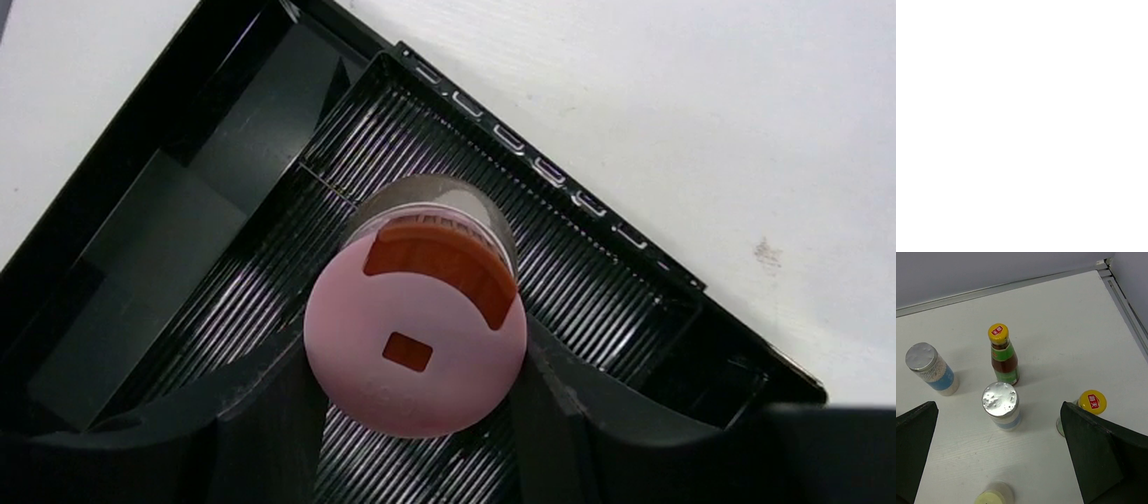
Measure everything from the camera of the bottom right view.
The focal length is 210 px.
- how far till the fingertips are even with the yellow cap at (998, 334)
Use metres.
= 0.18
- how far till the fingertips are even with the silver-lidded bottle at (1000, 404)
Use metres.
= 0.10
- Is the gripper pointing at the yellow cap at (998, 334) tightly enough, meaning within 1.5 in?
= No
